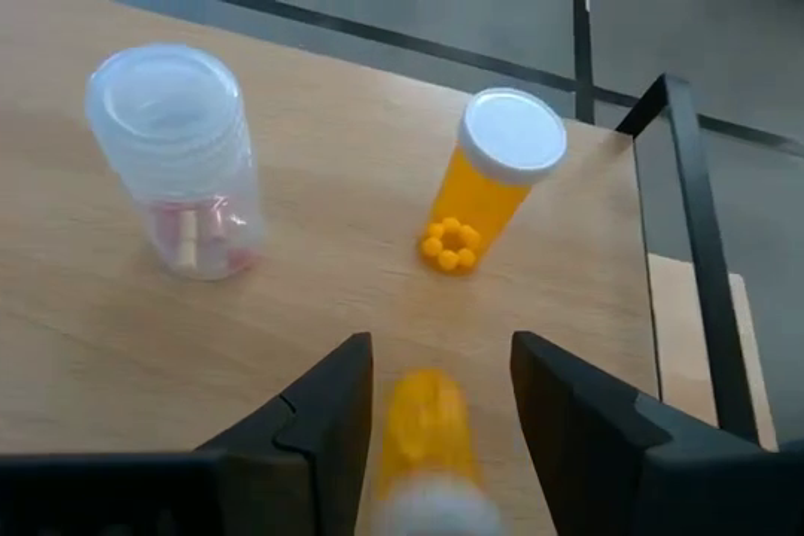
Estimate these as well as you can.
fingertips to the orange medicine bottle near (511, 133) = 53 millimeters
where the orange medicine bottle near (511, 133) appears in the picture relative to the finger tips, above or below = above
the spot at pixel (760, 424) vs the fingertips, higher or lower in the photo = lower
